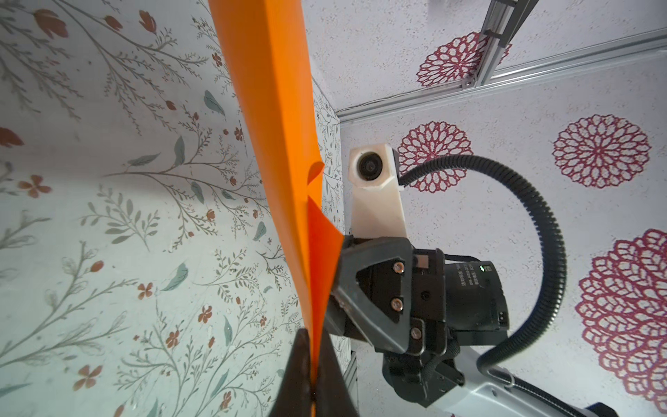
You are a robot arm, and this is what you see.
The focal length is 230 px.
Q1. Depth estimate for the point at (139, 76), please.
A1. 7.6 inches

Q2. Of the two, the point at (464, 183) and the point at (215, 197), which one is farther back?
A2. the point at (464, 183)

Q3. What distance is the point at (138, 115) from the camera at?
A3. 7.5 inches

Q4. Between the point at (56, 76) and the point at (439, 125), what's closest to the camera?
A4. the point at (56, 76)

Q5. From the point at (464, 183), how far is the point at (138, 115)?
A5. 30.0 inches

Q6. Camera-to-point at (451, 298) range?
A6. 8.0 inches

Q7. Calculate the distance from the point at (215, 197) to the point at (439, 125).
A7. 28.1 inches

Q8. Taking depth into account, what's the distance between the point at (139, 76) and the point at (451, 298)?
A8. 12.6 inches

